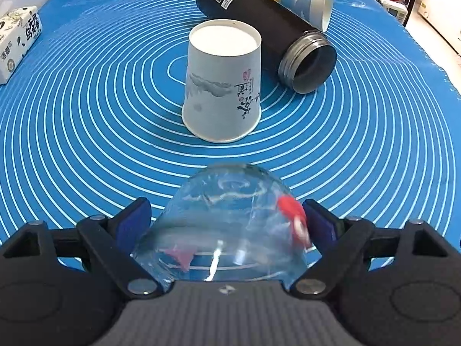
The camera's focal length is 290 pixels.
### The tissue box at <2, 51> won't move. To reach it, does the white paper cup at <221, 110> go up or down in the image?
up

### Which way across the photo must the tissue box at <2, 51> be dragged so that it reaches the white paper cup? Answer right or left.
right

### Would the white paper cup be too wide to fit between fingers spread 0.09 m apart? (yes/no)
no

